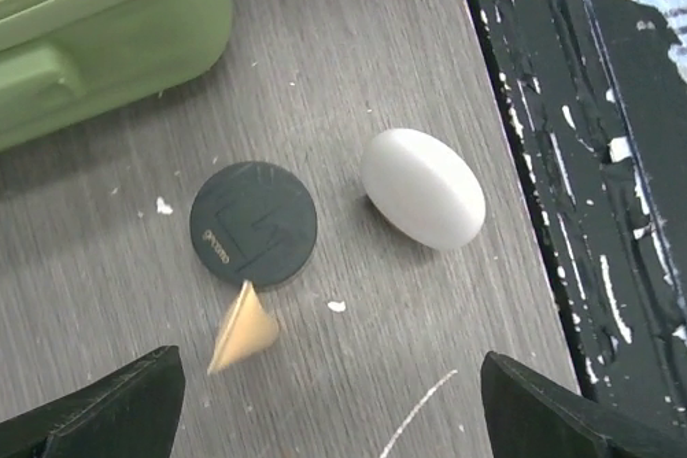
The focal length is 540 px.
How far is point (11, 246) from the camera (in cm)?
28.3
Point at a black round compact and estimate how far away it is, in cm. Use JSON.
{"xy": [252, 224], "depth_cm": 26.1}
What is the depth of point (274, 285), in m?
0.26
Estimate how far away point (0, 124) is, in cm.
20.9
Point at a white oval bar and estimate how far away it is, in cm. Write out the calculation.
Position in the image: (421, 189)
Edge pixels: (373, 138), (474, 238)
Size in the image = √((474 - 373)² + (238 - 138)²) = 142 px
True size ≈ 5.9 cm
Distance from the camera = focal length × true size / size in the image = 540 × 5.9 / 142 = 22.4 cm
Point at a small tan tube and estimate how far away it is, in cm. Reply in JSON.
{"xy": [244, 328], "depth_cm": 17.3}
